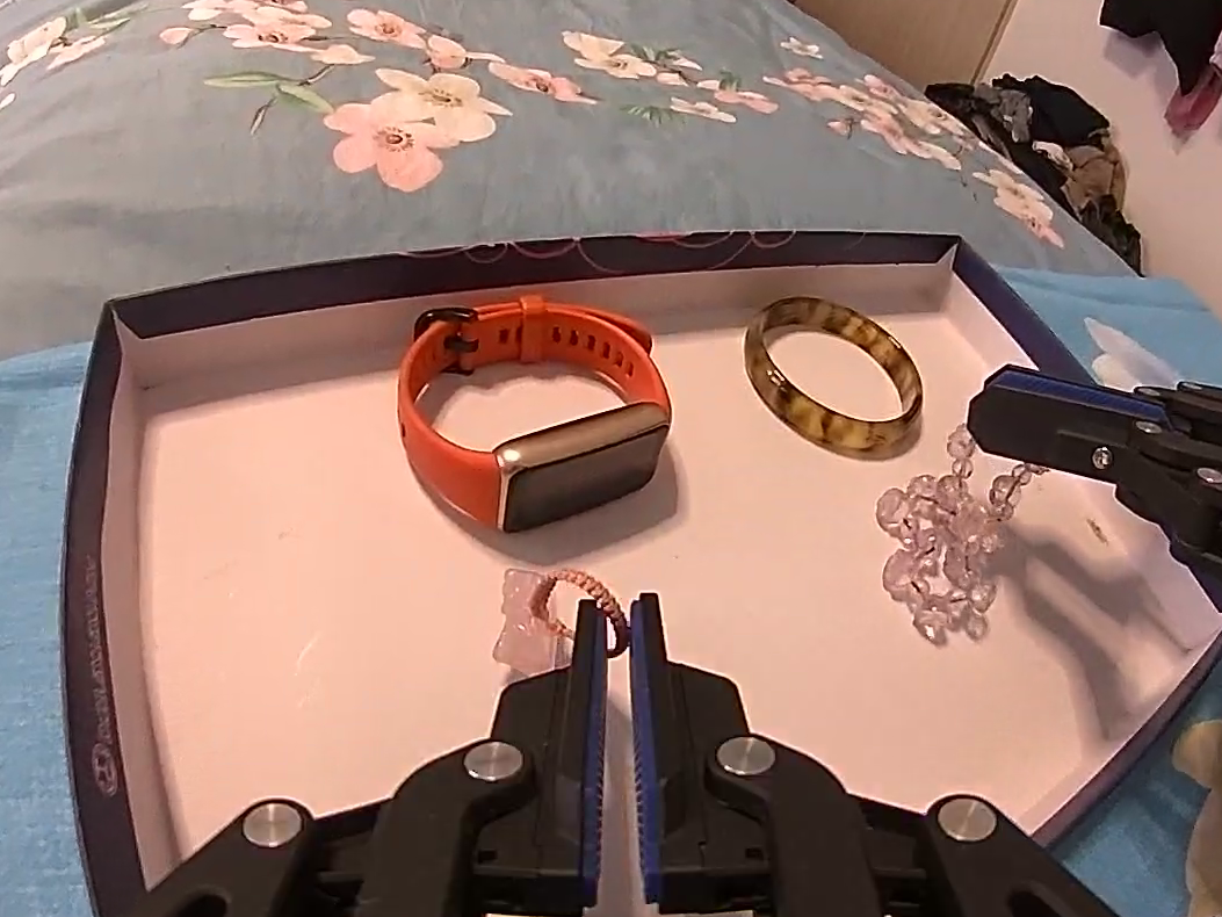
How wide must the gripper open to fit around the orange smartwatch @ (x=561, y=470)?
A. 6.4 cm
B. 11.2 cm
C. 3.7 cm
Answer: A
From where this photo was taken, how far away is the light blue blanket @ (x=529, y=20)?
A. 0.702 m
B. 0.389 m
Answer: A
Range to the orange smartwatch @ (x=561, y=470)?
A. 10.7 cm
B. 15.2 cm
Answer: B
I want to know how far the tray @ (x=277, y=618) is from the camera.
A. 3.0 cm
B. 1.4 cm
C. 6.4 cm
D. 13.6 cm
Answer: D
